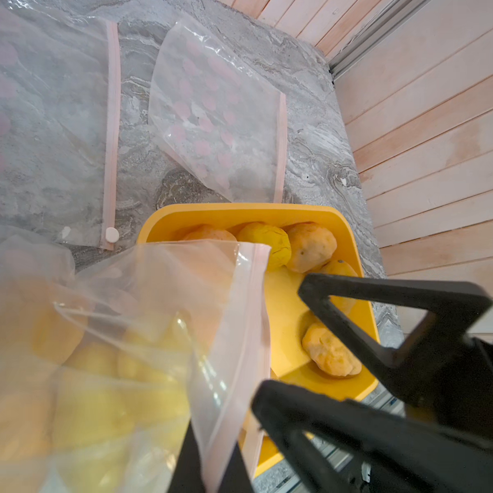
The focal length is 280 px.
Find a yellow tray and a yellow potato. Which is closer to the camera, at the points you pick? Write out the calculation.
Yellow tray: pixel (179, 218), depth ≈ 29.0 cm
Yellow potato: pixel (256, 233), depth ≈ 34.4 cm
Depths: 29.0 < 34.4
Answer: yellow tray
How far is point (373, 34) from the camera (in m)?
0.612
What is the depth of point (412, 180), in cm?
60.1
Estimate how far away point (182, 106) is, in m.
0.383
